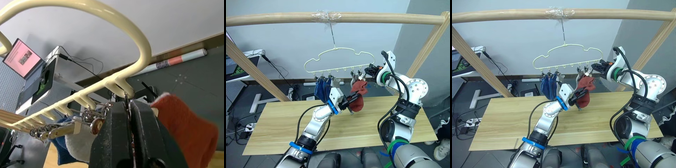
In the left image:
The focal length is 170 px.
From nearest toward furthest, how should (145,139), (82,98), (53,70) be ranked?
(145,139) < (82,98) < (53,70)

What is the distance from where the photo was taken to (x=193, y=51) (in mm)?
1075

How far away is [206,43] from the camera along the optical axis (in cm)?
102.3

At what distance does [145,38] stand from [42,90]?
1.105 meters

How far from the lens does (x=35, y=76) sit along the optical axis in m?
1.260

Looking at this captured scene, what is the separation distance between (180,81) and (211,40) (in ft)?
0.975

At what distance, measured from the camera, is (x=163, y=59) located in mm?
1230

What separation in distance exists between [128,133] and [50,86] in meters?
1.022

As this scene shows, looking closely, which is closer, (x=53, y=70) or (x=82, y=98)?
(x=82, y=98)

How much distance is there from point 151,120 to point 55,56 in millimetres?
1138

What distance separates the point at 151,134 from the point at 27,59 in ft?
4.523

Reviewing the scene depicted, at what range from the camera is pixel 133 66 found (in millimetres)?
98

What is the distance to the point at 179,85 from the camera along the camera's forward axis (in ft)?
3.501

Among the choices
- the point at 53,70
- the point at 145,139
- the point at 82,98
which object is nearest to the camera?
the point at 145,139

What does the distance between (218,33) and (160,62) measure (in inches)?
15.38

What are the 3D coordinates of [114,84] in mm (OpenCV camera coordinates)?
(1, 0, 104)

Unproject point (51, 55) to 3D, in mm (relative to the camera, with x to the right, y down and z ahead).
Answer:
(-413, -194, 1182)

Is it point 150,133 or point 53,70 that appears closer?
point 150,133

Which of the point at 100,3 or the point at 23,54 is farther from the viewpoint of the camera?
the point at 23,54

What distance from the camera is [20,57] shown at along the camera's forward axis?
1279mm

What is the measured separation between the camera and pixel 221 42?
987mm

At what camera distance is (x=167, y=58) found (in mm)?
1207

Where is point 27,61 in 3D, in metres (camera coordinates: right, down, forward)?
(-0.636, -0.171, 1.281)
